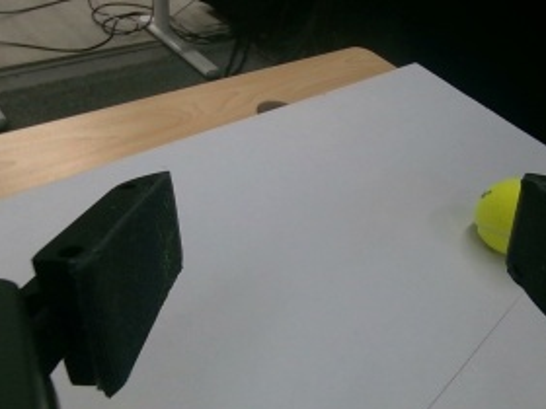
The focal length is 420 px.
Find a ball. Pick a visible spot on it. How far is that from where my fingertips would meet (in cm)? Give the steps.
Where the fingertips would meet: pixel (336, 215), depth ≈ 10.8 cm
Ball: pixel (496, 213), depth ≈ 34.6 cm
Ahead = object depth - fingertip depth = 34.6 - 10.8 = 23.8 cm
Right of the fingertips ≈ 14.1 cm
Down from the fingertips ≈ -1.2 cm
Straight-line distance = √(ahead² + right² + down²) = √(23.8² + 14.1² + (-1.2)²) = 27.7 cm
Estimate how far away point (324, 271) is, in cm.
31.8
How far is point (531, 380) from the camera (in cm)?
29.5
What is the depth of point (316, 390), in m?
0.255
